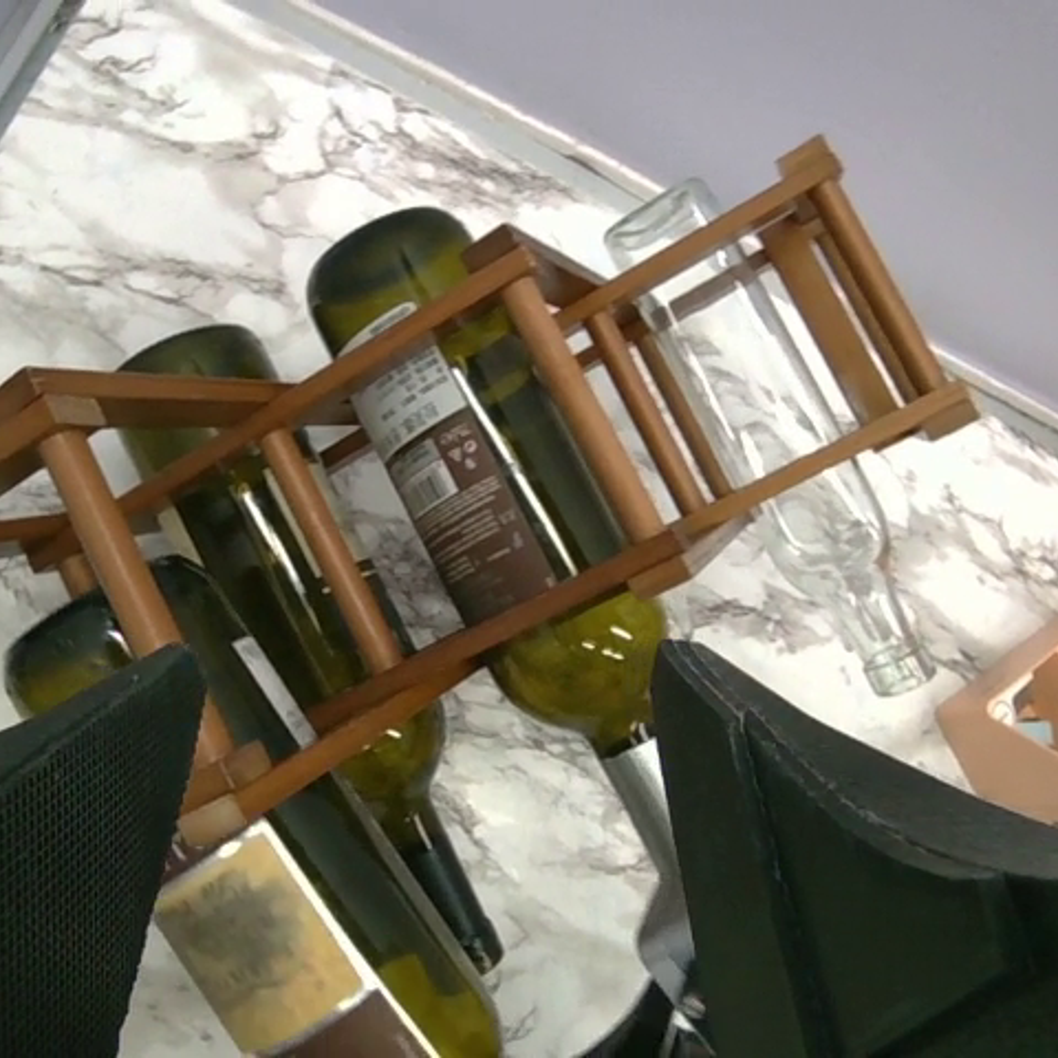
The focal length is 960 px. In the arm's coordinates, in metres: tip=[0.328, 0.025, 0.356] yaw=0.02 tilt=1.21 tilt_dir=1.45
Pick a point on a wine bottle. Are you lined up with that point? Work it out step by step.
Wine bottle: pixel (232, 508)
Spot straight below the gripper: (258, 751)
Offset right in the picture ≈ -0.007 m
Offset up in the picture ≈ 0.092 m
Picture right, in the arm's axes = (cos(yaw), sin(yaw)) = (cos(0.02), sin(0.02)) = (1.000, 0.020)
Picture up, in the arm's axes = (-sin(yaw), cos(yaw)) = (-0.020, 1.000)
Move = offset right · picture right + offset up · picture up = -0.007 · (1.000, 0.020) + 0.092 · (-0.020, 1.000) = (-0.009, 0.092) m
Goal = tip + move = (0.328, 0.025) + (-0.009, 0.092) = (0.319, 0.117) m
Length of the move = √((-0.009)² + 0.092²) = 0.092 m
Lined up (within 0.02 m)? 0.092 ≥ 0.02, so no
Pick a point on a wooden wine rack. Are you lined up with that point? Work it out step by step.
Wooden wine rack: pixel (51, 406)
Spot straight below the gripper: (258, 751)
Offset right in the picture ≈ -0.066 m
Offset up in the picture ≈ 0.080 m
Picture right, in the arm's axes = (cos(yaw), sin(yaw)) = (cos(0.02), sin(0.02)) = (1.000, 0.020)
Picture up, in the arm's axes = (-sin(yaw), cos(yaw)) = (-0.020, 1.000)
Move = offset right · picture right + offset up · picture up = -0.066 · (1.000, 0.020) + 0.080 · (-0.020, 1.000) = (-0.068, 0.079) m
Goal = tip + move = (0.328, 0.025) + (-0.068, 0.079) = (0.260, 0.104) m
Length of the move = √((-0.068)² + 0.079²) = 0.104 m
Lined up (within 0.02 m)? 0.104 ≥ 0.02, so no
